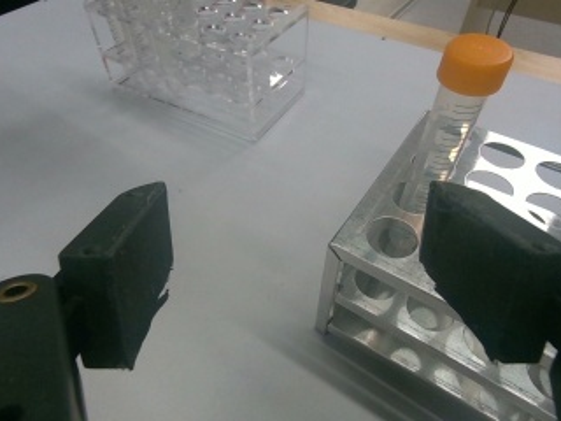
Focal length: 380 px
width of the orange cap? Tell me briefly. It's about 1.9 centimeters across.
